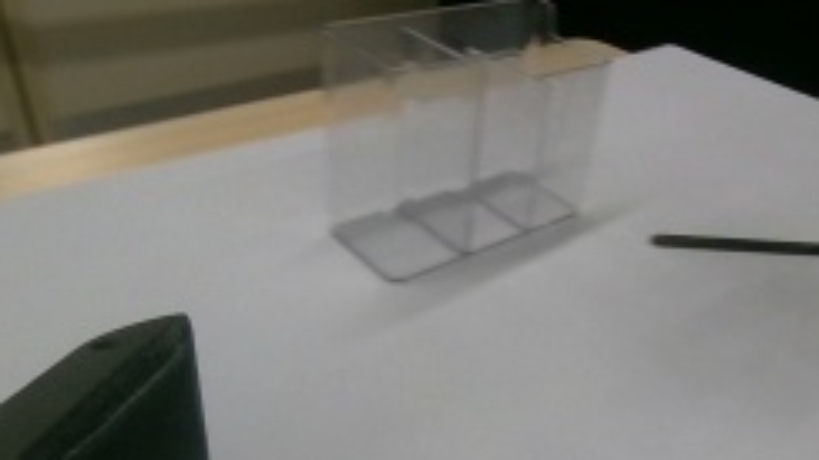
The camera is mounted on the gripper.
Operator: Is the organizer small enough across to fit a 3.5 inches opening? Reply YES or NO.
Robot: NO
Operator: Estimate how far from the lens the organizer is. Measure in inches.
Robot: 12.0 inches
